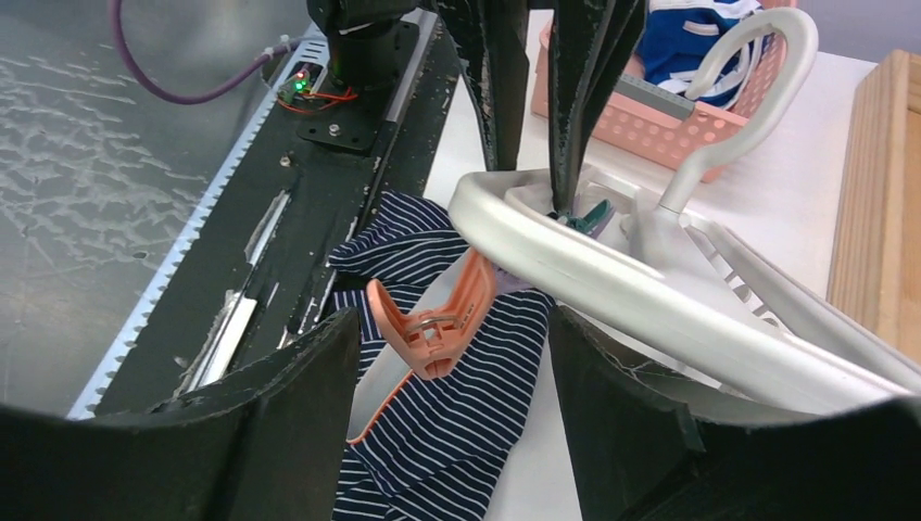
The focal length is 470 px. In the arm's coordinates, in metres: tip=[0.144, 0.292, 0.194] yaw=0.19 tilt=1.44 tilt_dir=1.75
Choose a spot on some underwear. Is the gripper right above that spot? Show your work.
Underwear: at (420, 471)
Where the gripper would land: (453, 314)
Offset right in the picture ≈ 0.000 m
Offset up in the picture ≈ -0.025 m
Picture right, in the arm's axes = (cos(yaw), sin(yaw)) = (cos(0.19), sin(0.19)) = (0.982, 0.189)
Picture up, in the arm's axes = (-sin(yaw), cos(yaw)) = (-0.189, 0.982)
Move = offset right × picture right + offset up × picture up = 0.000 × (0.982, 0.189) + (-0.025) × (-0.189, 0.982) = (0.005, -0.025) m
New position = tip + move = (0.144, 0.292) + (0.005, -0.025) = (0.149, 0.267) m
Length of the move = √(0.005² + (-0.025)²) = 0.025 m
Lined up (within 0.02 m)? 0.025 ≥ 0.02, so no
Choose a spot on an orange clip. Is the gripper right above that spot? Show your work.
Orange clip: at (430, 335)
Where the gripper would land: (453, 314)
Offset right in the picture ≈ -0.007 m
Offset up in the picture ≈ -0.009 m
Picture right, in the arm's axes = (cos(yaw), sin(yaw)) = (cos(0.19), sin(0.19)) = (0.982, 0.189)
Picture up, in the arm's axes = (-sin(yaw), cos(yaw)) = (-0.189, 0.982)
Move = offset right × picture right + offset up × picture up = -0.007 × (0.982, 0.189) + (-0.009) × (-0.189, 0.982) = (-0.005, -0.010) m
New position = tip + move = (0.144, 0.292) + (-0.005, -0.010) = (0.139, 0.282) m
Length of the move = √((-0.005)² + (-0.010)²) = 0.011 m
Lined up (within 0.02 m)? 0.011 < 0.02, so yes
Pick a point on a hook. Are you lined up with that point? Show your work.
Hook: at (784, 21)
Where the gripper would land: (453, 314)
Offset right in the picture ≈ 0.128 m
Offset up in the picture ≈ 0.117 m
Picture right, in the arm's axes = (cos(yaw), sin(yaw)) = (cos(0.19), sin(0.19)) = (0.982, 0.189)
Picture up, in the arm's axes = (-sin(yaw), cos(yaw)) = (-0.189, 0.982)
Move = offset right × picture right + offset up × picture up = 0.128 × (0.982, 0.189) + 0.117 × (-0.189, 0.982) = (0.104, 0.139) m
New position = tip + move = (0.144, 0.292) + (0.104, 0.139) = (0.248, 0.431) m
Length of the move = √(0.104² + 0.139²) = 0.174 m
Lined up (within 0.02 m)? 0.174 ≥ 0.02, so no
